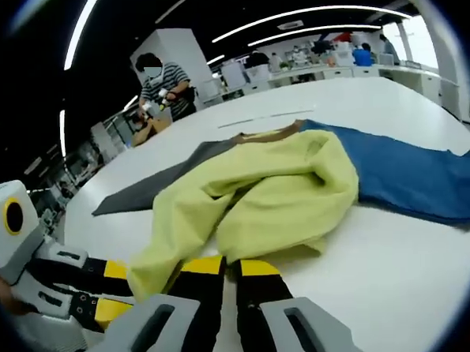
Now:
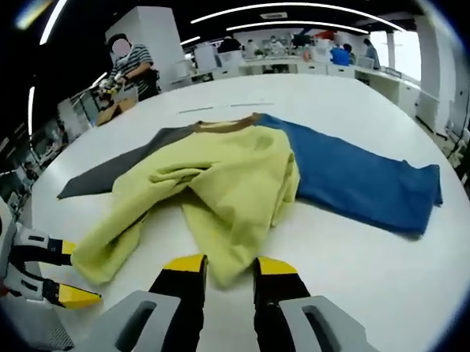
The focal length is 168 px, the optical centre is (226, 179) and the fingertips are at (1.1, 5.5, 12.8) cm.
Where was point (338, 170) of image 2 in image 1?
[393, 167]
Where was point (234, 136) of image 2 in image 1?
[281, 143]
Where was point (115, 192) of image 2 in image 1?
[156, 208]
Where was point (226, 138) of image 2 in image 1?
[273, 146]
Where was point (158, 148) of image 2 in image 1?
[200, 162]
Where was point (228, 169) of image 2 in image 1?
[281, 177]
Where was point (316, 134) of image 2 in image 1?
[363, 134]
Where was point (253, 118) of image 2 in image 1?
[298, 125]
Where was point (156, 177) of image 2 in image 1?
[201, 190]
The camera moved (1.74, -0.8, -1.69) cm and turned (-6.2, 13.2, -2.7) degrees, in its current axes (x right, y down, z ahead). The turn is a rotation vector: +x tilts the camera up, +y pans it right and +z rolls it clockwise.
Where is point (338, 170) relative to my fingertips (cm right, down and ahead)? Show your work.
Same point in image 1: (393, 167)
Lens distortion: too large to triangulate
Estimated depth ~ 16.7 cm
Right of the camera ~ 13.2 cm
Down from the camera ~ -1.1 cm
Offset = (right, down, depth) - fingertips = (13.2, -1.1, 16.7) - (1.1, 5.5, 12.8) = (12.1, -6.6, 3.9) cm
Between the fingers? no
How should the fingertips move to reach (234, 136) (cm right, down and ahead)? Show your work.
Same point in image 1: (281, 143)
Lens distortion: small
Corrected for the turn = (281, 143) rotated by (6.2, -13.2, 2.7) degrees = (243, 127)
Shift in x = 243 - 234 = 9 px, too small to triangulate
Estimated depth ~ 26.4 cm
Right of the camera ~ 1.2 cm
Down from the camera ~ -6.9 cm
Offset = (right, down, depth) - fingertips = (1.2, -6.9, 26.4) - (1.1, 5.5, 12.8) = (0.1, -12.4, 13.6) cm
Between the fingers? no
